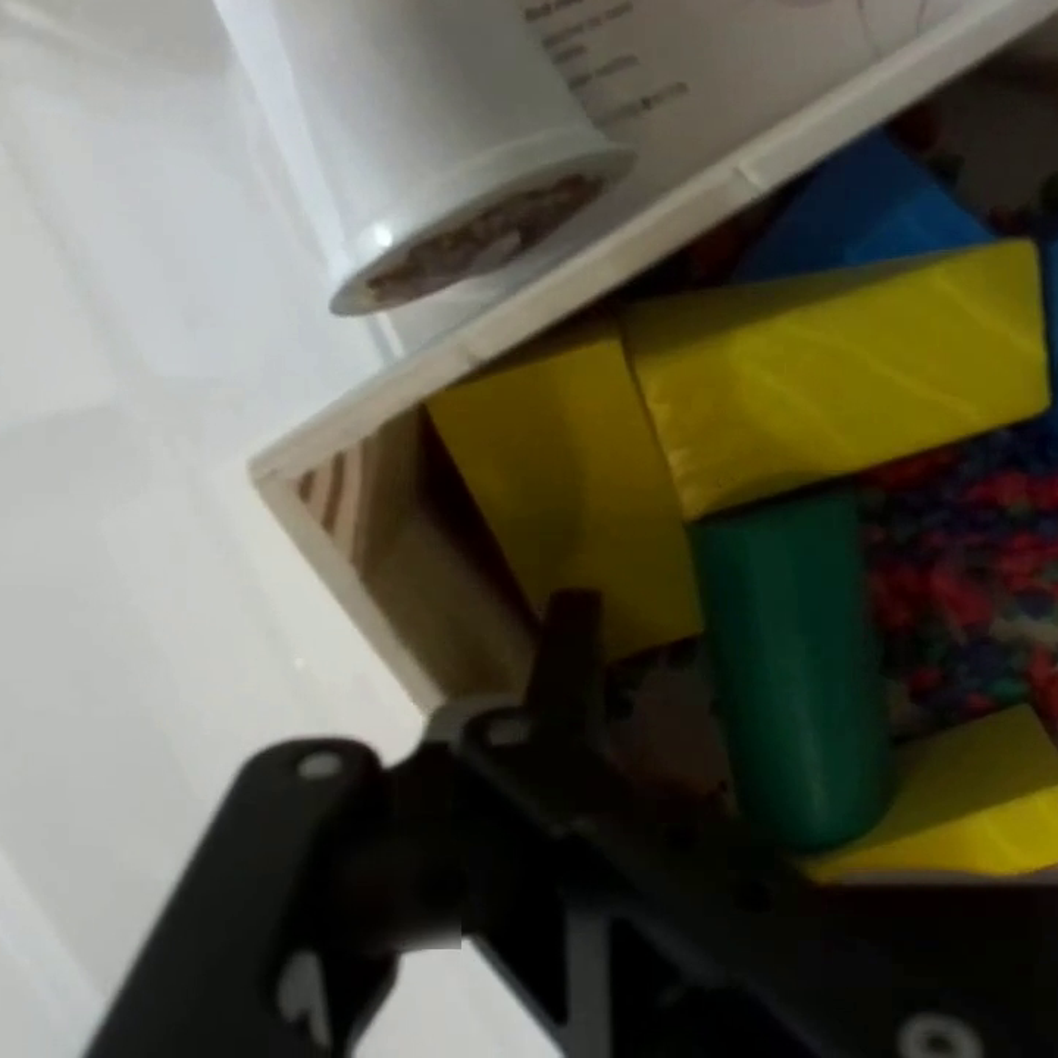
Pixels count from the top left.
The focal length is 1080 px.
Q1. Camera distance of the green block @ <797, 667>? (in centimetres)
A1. 17.6 cm

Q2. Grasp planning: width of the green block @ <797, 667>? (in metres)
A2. 0.028 m

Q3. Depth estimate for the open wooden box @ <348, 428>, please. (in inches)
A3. 5.3 in

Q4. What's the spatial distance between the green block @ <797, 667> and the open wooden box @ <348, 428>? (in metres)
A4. 0.082 m

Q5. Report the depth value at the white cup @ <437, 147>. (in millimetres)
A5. 140 mm

